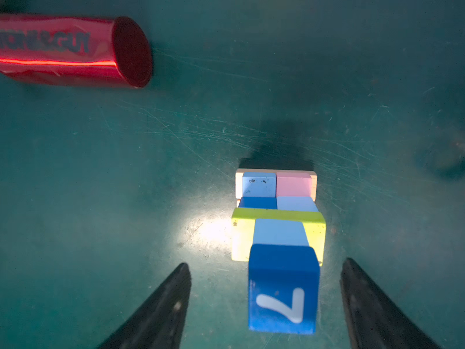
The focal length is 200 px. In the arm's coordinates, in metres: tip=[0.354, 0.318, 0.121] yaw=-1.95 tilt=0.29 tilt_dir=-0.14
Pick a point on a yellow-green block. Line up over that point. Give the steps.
Yellow-green block: pixel (244, 216)
Going straight down, the gripper lands at: (258, 271)
Error right in the image ≈ -0.012 m
Error up in the image ≈ 0.010 m
Image right, in the arm's axes = (cos(yaw), sin(yaw)) = (cos(-1.95), sin(-1.95)) = (-0.370, -0.929)
Image up, in the arm's axes = (-sin(yaw), cos(yaw)) = (0.929, -0.370)
Move = error right × image right + error up × image up = -0.012 × (-0.370, -0.929) + 0.010 × (0.929, -0.370) = (0.014, 0.007) m
New position = tip + move = (0.354, 0.318) + (0.014, 0.007) = (0.368, 0.325) m
Length of the move = √(0.014² + 0.007²) = 0.016 m
Lined up already (within 0.02 m)? 0.016 < 0.02, so yes
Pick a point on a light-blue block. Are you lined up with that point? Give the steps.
Light-blue block: pixel (259, 182)
Going straight down, the gripper lands at: (258, 271)
Error right in the image ≈ -0.004 m
Error up in the image ≈ 0.019 m
Image right, in the arm's axes = (cos(yaw), sin(yaw)) = (cos(-1.95), sin(-1.95)) = (-0.370, -0.929)
Image up, in the arm's axes = (-sin(yaw), cos(yaw)) = (0.929, -0.370)
Move = error right × image right + error up × image up = -0.004 × (-0.370, -0.929) + 0.019 × (0.929, -0.370) = (0.019, -0.003) m
New position = tip + move = (0.354, 0.318) + (0.019, -0.003) = (0.373, 0.315) m
Length of the move = √(0.019² + (-0.003)²) = 0.019 m
Lined up (within 0.02 m)? 0.019 < 0.02, so yes
